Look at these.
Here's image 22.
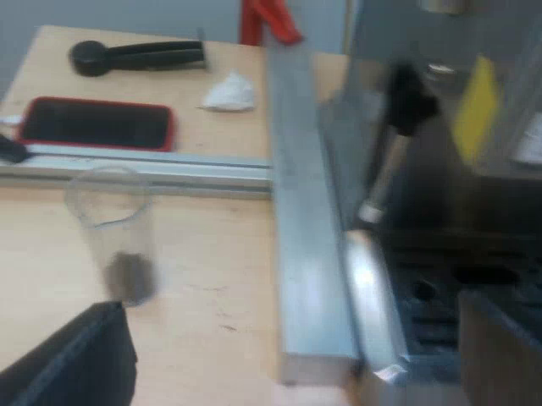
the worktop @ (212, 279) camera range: 436 millimeters.
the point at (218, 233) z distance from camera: 468 millimeters.
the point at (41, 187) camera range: 475 millimeters.
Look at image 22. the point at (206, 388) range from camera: 376 millimeters.
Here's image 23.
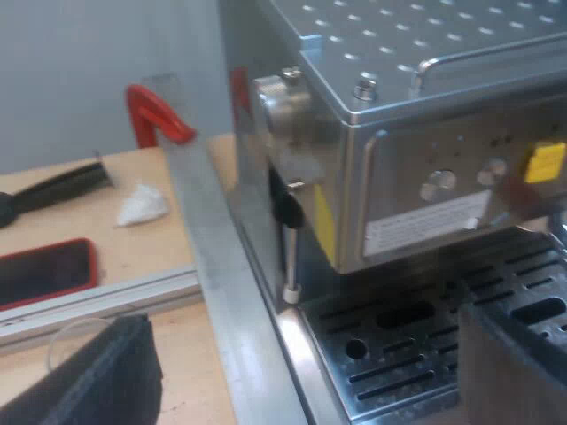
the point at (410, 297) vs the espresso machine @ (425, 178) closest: The espresso machine @ (425, 178).
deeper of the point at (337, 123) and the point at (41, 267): The point at (41, 267).
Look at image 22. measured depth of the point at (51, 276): 419 millimeters.
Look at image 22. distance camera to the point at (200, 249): 455 millimeters.
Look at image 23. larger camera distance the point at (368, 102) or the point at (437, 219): The point at (437, 219).
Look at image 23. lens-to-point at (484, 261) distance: 506 millimeters.
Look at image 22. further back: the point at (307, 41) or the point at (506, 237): The point at (307, 41).
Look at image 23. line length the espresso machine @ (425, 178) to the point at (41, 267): 450 millimeters.
